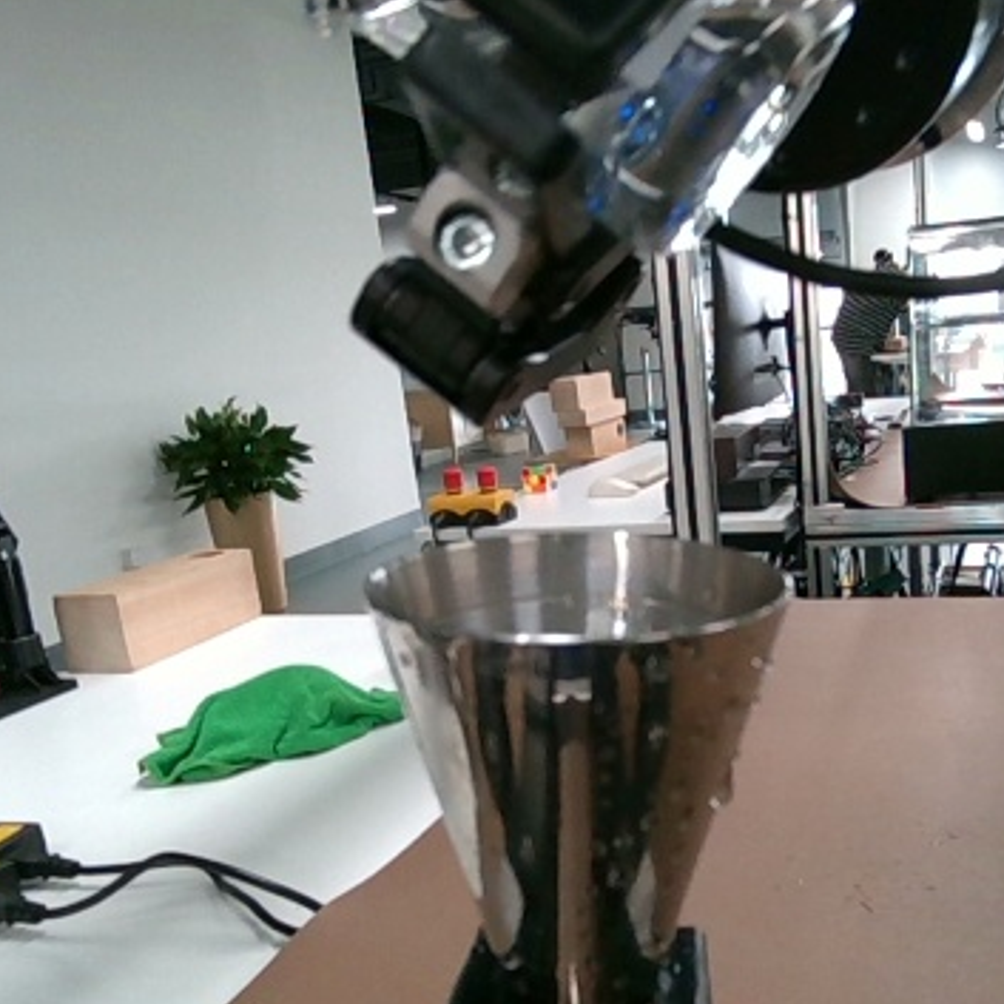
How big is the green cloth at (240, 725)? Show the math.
Actual size: about 18.1 cm
Edges: (159, 747), (371, 691)
Apparent size = sqrt((371 - 159)^2 + (747 - 691)^2) = 219 px
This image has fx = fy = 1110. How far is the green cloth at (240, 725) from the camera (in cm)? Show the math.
Depth = focal length * actual size / apparent size = 1110 * 18.1 / 219 = 91.7 cm
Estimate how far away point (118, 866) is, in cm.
71.6
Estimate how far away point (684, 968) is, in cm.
14.9
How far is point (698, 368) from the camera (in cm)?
118.7
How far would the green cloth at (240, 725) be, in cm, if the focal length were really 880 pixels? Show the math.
Depth = focal length * actual size / apparent size = 880 * 18.1 / 219 = 72.7 cm
